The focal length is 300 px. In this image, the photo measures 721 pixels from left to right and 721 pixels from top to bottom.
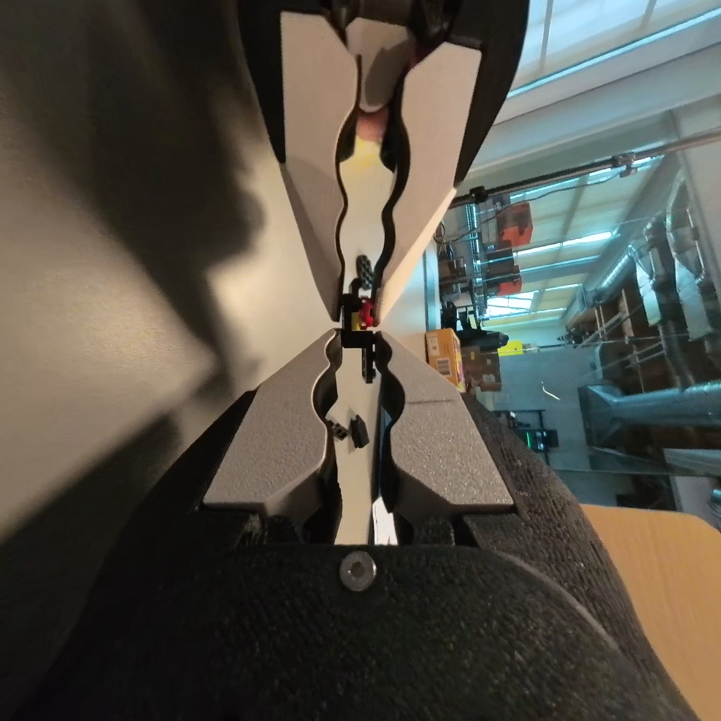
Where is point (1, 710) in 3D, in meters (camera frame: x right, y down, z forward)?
(-0.076, 0.074, 0.064)

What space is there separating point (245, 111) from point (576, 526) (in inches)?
8.17

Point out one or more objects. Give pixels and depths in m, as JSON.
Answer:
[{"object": "orange box", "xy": [444, 359], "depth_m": 0.508}, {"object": "table", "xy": [136, 351], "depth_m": 0.095}, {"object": "black plate", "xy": [367, 362], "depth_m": 0.136}]

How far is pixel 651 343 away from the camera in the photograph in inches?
166.63

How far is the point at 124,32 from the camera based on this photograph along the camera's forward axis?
0.100 m

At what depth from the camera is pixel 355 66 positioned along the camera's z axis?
0.333 feet

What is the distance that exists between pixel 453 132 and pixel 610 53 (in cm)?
375.9

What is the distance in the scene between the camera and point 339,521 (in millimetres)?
196

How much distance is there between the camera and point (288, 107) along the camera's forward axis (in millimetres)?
104

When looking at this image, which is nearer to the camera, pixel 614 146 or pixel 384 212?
pixel 384 212

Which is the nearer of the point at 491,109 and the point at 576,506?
the point at 576,506

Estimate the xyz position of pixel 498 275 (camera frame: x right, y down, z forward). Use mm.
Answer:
(2167, -1345, 4762)

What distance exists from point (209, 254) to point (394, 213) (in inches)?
3.00

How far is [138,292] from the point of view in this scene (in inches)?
3.81

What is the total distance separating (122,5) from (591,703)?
0.666 feet

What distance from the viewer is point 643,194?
3762 mm

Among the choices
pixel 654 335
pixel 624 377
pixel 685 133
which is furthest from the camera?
pixel 624 377

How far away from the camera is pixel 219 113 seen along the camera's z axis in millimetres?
135
